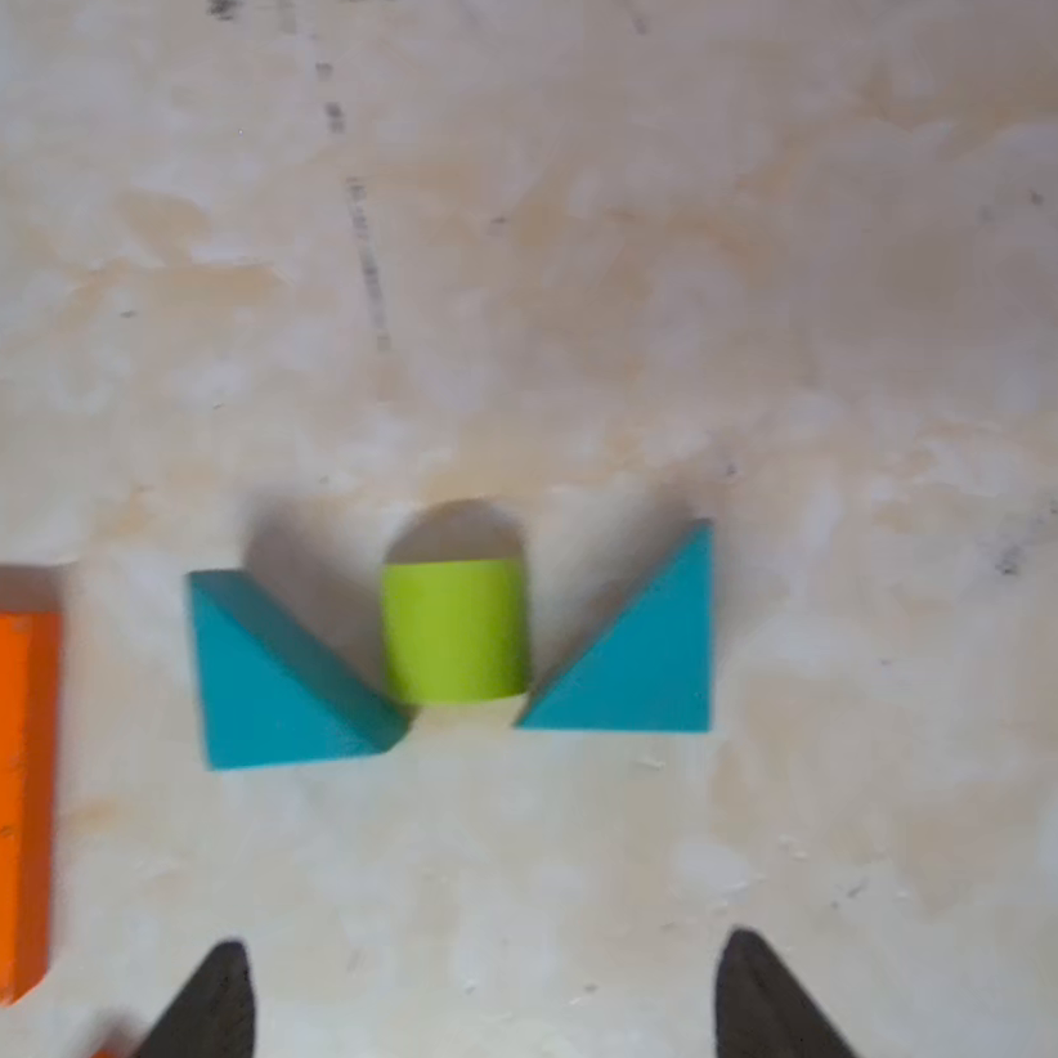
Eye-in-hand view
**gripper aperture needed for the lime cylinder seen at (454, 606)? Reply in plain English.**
The span of the lime cylinder seen at (454, 606) from edge to edge is 3.3 cm.

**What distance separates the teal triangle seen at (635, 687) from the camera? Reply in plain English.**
The teal triangle seen at (635, 687) sits 18.3 cm from the camera.

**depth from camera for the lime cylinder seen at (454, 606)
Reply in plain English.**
Along the camera's viewing axis, the lime cylinder seen at (454, 606) is 19.5 cm out.

